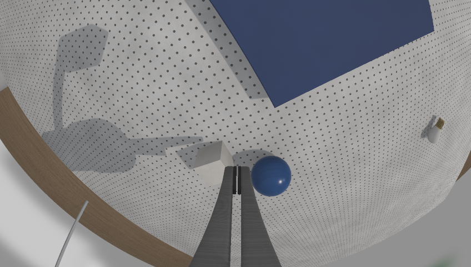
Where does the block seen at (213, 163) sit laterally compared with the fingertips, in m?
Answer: left by 0.022 m
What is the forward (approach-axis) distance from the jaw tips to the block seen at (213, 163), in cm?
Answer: roughly 1.9 cm
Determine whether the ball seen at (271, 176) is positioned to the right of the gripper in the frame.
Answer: yep
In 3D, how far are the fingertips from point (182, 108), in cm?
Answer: roughly 7.6 cm
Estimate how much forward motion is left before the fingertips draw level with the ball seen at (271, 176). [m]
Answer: roughly 0.013 m
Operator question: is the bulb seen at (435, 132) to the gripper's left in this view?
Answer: nope
